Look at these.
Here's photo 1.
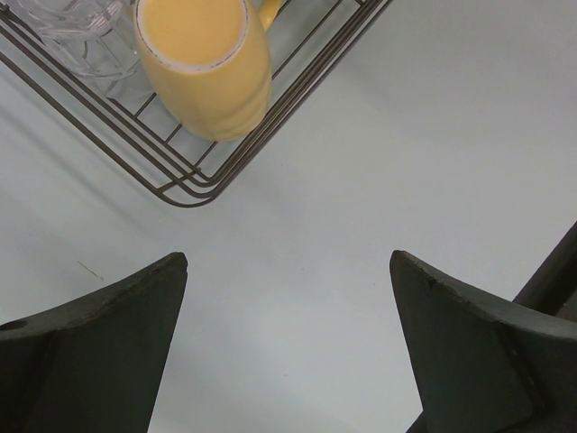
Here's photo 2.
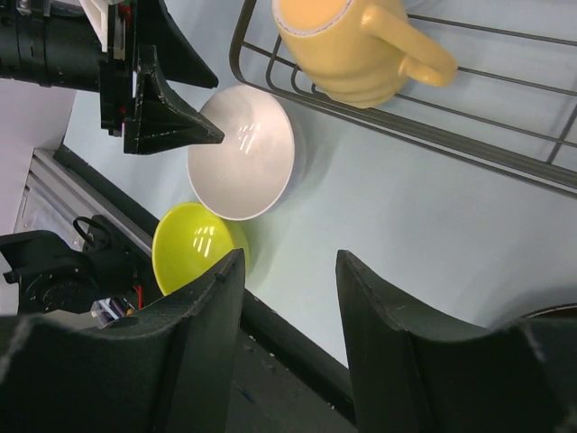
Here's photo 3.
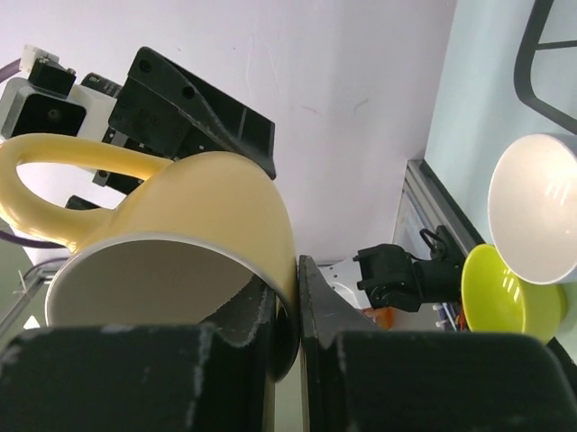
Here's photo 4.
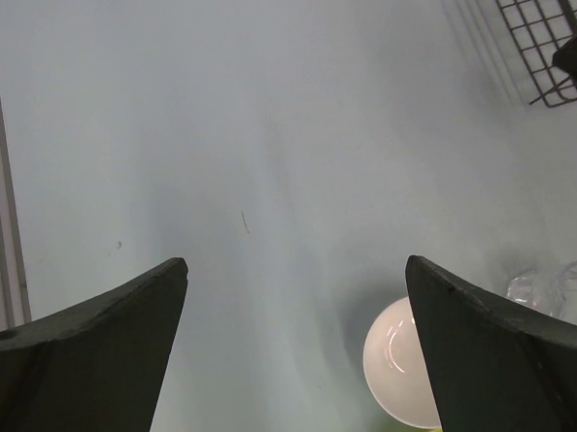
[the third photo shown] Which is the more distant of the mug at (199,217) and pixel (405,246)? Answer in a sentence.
Of the pair the mug at (199,217) and pixel (405,246), the one farther out is pixel (405,246).
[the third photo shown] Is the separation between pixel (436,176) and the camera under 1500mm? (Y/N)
Y
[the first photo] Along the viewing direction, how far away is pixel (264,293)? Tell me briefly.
The depth of pixel (264,293) is 315mm.
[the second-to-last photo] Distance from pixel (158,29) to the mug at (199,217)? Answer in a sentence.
The real-world distance between the mug at (199,217) and pixel (158,29) is approximately 629mm.
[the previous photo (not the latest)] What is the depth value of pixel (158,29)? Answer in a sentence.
Judging by eye, pixel (158,29) is 598mm from the camera.
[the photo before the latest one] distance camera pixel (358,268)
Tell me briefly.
The distance between the lens and pixel (358,268) is 507mm.
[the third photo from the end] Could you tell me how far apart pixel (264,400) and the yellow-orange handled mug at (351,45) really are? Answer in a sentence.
distance from pixel (264,400) to the yellow-orange handled mug at (351,45) is roughly 345mm
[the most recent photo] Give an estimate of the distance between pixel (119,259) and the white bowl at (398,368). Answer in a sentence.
As the crow flies, pixel (119,259) to the white bowl at (398,368) is 321mm.
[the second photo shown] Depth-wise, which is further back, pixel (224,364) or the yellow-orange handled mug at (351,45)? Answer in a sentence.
Given pixel (224,364) and the yellow-orange handled mug at (351,45), the farther one from the lens is the yellow-orange handled mug at (351,45).
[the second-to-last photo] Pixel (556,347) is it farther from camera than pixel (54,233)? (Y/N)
Y
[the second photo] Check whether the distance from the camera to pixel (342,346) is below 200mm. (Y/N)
N
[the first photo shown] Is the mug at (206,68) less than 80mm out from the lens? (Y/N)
N
